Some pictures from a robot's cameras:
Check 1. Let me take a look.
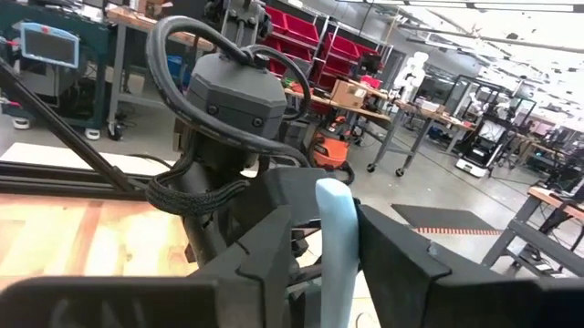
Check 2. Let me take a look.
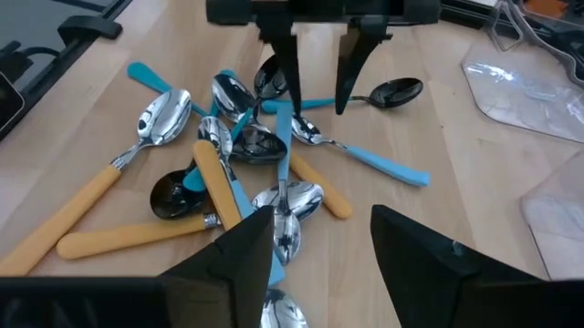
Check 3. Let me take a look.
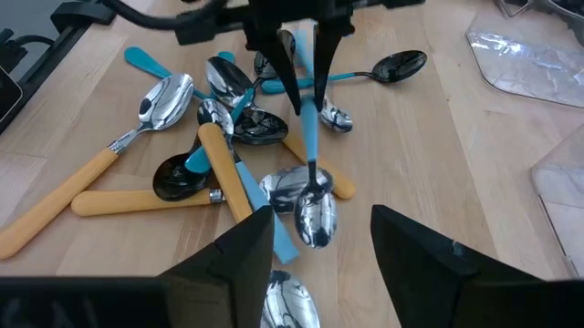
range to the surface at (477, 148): 0.3 m
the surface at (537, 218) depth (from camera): 0.3 m
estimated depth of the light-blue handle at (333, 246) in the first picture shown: 0.1 m
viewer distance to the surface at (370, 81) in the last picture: 0.3 m
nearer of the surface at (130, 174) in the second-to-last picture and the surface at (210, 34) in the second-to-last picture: The surface at (130, 174) in the second-to-last picture
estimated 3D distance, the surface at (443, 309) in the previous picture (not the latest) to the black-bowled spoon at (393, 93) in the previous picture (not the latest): 0.3 m
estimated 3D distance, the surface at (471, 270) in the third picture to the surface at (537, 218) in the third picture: 0.3 m
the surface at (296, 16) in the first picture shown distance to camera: 4.1 m
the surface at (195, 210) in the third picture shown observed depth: 0.2 m
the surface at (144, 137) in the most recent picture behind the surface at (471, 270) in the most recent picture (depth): 0.2 m
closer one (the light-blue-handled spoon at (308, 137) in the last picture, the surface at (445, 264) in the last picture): The surface at (445, 264) in the last picture
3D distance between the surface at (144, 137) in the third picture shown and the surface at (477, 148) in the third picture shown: 0.3 m
